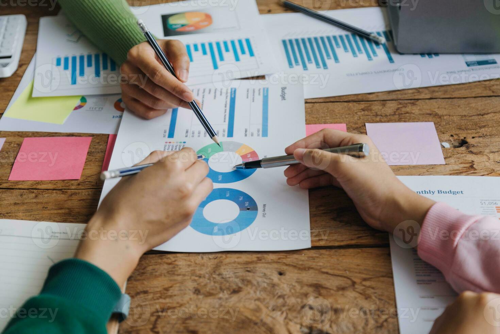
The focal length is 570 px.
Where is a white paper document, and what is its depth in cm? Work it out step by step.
Position in the image: (234, 190)
Endpoints: (182, 108), (300, 248)
Size in pixels = √((300 - 182)² + (248 - 108)²) = 183 px
Actual size ≈ 18.1 cm
Depth = focal length × actual size / size in pixels = 570 × 18.1 / 183 = 56.4 cm
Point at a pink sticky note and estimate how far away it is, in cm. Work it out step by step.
Position in the image: (50, 158)
Endpoints: (12, 167), (87, 150)
Size in pixels = √((87 - 12)² + (167 - 150)²) = 77 px
Actual size ≈ 7.8 cm
Depth = focal length × actual size / size in pixels = 570 × 7.8 / 77 = 57.7 cm
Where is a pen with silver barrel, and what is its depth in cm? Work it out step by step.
Position in the image: (291, 160)
Endpoints: (232, 167), (368, 148)
Size in pixels = √((368 - 232)² + (167 - 148)²) = 137 px
Actual size ≈ 12.7 cm
Depth = focal length × actual size / size in pixels = 570 × 12.7 / 137 = 52.8 cm
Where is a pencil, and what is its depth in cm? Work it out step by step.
Position in the image: (173, 72)
Endpoints: (139, 19), (220, 146)
Size in pixels = √((220 - 139)² + (146 - 19)²) = 151 px
Actual size ≈ 14.9 cm
Depth = focal length × actual size / size in pixels = 570 × 14.9 / 151 = 56.2 cm
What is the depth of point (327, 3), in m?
0.717
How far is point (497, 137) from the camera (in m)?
0.564
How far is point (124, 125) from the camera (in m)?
0.594
